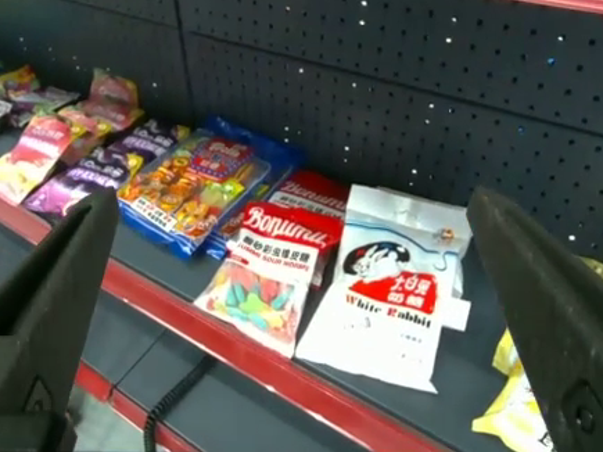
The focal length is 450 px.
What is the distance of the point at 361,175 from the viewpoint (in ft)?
2.197

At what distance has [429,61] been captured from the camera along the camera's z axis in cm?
52.0

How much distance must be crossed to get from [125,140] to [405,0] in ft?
1.535

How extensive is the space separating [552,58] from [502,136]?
0.317 ft

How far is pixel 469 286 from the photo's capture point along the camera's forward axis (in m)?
0.553

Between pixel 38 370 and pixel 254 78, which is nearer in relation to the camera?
pixel 38 370

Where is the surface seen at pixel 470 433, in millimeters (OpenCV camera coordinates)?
(156, 192, 442)

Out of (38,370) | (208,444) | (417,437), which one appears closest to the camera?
(38,370)

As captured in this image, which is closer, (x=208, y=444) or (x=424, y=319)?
(x=424, y=319)

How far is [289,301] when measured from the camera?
0.501m

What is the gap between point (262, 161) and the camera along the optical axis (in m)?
0.656

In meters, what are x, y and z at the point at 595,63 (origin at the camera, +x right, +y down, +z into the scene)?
(0.272, -0.152, 0.452)

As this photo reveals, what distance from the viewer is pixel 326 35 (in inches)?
21.85

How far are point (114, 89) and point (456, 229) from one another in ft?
2.104

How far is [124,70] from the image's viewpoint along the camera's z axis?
77.1 cm

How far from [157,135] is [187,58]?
132 millimetres

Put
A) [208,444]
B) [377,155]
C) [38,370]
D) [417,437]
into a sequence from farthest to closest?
[208,444]
[377,155]
[417,437]
[38,370]

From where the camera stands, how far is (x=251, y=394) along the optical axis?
85.4 centimetres

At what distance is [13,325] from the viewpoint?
0.079 m

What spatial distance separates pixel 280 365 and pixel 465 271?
25.2 centimetres

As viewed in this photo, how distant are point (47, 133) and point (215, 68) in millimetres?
287

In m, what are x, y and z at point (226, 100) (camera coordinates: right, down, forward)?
(-0.116, -0.194, 0.701)

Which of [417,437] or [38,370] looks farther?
[417,437]
